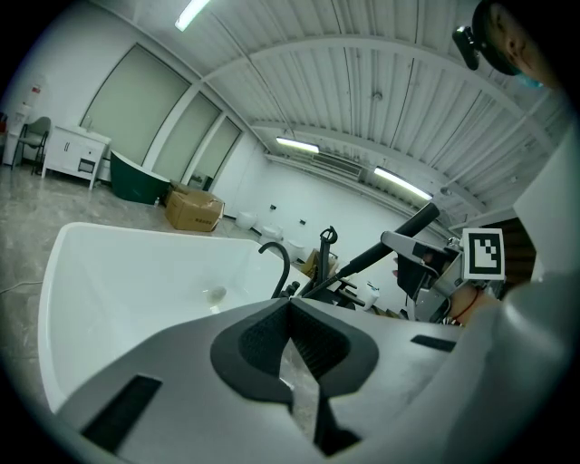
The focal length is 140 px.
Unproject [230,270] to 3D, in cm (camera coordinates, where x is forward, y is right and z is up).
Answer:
(121.0, -55.0, -36.1)

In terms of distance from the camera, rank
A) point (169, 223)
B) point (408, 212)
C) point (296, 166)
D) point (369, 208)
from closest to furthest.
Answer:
point (169, 223), point (408, 212), point (369, 208), point (296, 166)

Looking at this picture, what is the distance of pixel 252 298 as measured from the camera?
1.22m

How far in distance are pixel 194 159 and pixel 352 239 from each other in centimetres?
446.4

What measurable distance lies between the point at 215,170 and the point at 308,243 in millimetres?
3367

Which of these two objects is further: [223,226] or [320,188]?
[320,188]

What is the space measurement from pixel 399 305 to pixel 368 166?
361.0 cm

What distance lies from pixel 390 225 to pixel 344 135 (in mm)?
2488

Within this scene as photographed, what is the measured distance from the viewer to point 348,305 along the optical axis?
127.1 centimetres

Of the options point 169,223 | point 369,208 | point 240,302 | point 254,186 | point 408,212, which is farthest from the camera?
point 254,186

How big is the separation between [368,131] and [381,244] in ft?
8.85

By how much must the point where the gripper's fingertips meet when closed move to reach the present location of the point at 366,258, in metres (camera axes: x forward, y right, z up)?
(0.127, 0.139, 0.003)

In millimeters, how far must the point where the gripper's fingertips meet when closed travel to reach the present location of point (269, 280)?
1249

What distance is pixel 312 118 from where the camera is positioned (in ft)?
7.30

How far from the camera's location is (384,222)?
10.441 ft

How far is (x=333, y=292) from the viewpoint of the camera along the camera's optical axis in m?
1.47

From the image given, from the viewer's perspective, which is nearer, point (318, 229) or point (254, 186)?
point (318, 229)

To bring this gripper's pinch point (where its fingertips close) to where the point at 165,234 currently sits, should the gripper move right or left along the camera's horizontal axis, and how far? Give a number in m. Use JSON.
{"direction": "left", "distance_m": 0.718}

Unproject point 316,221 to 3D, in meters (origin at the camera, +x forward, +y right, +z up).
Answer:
(3.850, 0.791, 0.308)

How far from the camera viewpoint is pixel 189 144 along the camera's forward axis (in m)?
2.47

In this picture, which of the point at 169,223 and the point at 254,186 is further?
the point at 254,186

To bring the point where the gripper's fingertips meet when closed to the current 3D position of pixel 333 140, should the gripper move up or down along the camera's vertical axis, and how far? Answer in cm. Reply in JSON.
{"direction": "up", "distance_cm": 185.4}

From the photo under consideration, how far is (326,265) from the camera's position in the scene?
4.221 feet

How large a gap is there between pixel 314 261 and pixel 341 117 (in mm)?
2730

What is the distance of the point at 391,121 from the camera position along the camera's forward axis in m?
1.41

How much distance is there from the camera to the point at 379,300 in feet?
9.81

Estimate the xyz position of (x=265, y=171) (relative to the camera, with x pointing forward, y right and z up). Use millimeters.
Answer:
(4697, -868, 2207)
